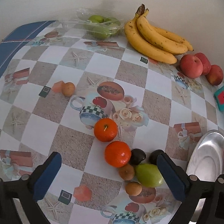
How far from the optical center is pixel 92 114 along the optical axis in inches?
8.00

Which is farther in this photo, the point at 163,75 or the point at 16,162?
the point at 163,75

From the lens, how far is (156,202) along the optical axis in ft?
0.51

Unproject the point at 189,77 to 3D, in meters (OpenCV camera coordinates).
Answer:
(0.233, -0.107, 0.278)

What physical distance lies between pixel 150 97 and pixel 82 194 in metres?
0.23

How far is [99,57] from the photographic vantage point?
252 mm

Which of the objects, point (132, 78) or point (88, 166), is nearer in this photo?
point (88, 166)

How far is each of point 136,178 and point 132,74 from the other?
21.0 cm

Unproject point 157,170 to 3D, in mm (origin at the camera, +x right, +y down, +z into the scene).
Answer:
(70, 88, 149)

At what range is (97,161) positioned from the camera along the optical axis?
174mm

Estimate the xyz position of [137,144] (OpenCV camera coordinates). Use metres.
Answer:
(0.045, 0.056, 0.194)

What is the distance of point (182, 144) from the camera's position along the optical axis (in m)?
0.20

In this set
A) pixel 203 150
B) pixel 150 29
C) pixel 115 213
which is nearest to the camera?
pixel 115 213

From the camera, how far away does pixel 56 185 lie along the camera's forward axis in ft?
0.48

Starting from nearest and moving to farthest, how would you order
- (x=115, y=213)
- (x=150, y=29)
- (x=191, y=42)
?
1. (x=115, y=213)
2. (x=150, y=29)
3. (x=191, y=42)

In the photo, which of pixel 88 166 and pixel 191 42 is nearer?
pixel 88 166

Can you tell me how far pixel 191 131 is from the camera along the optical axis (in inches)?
8.57

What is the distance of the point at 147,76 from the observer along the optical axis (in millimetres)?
248

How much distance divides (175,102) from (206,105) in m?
0.14

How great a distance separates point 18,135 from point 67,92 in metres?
0.13

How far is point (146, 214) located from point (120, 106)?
0.22 metres

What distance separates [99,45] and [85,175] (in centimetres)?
30.4

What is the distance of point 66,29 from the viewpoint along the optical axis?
0.977ft
